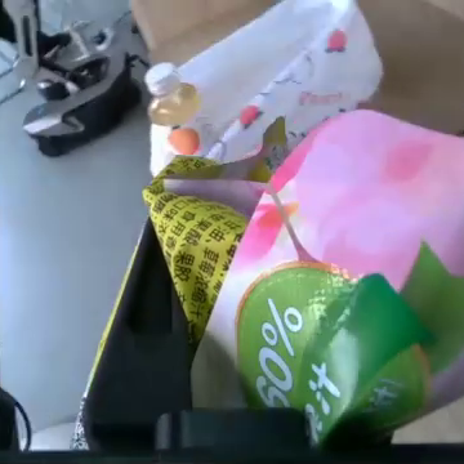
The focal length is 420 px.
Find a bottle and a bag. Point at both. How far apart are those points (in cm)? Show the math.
Bottle: pixel (174, 108), depth ≈ 51.1 cm
Bag: pixel (291, 70), depth ≈ 50.2 cm
Offset in the image plane ≈ 14.8 cm
Depth offset = 51.1 − 50.2 = 0.9 cm
Distance = √(offset in the image plane² + depth offset²) = √(14.8² + 0.9²) = 14.8 cm
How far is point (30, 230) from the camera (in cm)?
182.6
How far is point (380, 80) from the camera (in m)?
0.619
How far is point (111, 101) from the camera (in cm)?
201.3
